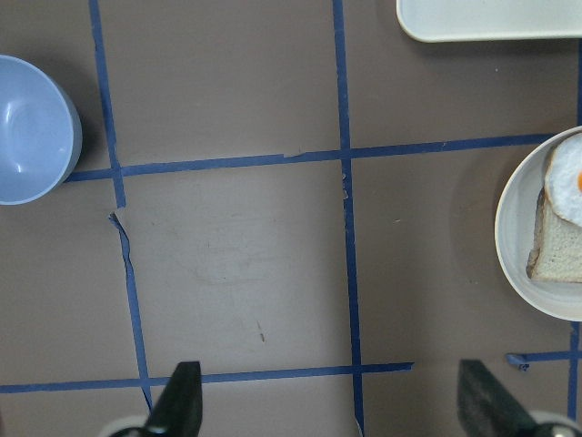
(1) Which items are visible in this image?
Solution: The visible items are a light blue round dish, a white tray, a white plate, a slice of bread, what appears to be a fried egg, blue tape and dark gripper fingers.
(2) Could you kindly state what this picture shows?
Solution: The picture shows an overhead view of a blue-taped surface with dishes and food around its edges, seen from a camera mounted near a gripper.
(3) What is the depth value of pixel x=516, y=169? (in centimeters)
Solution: Roughly 41.1 cm
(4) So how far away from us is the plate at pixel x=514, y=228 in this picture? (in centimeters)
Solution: Roughly 43.9 cm
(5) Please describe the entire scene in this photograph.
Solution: The photograph shows a brownish-grey surface marked with a grid of blue tape, viewed from above. A light blue round dish is at the left edge, part of a white tray is at the top right, and a white plate holding bread topped with what appears to be a fried egg is at the right. Dark, blurred gripper fingers are visible along the bottom edge.
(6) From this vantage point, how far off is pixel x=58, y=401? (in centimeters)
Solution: Roughly 48.8 cm
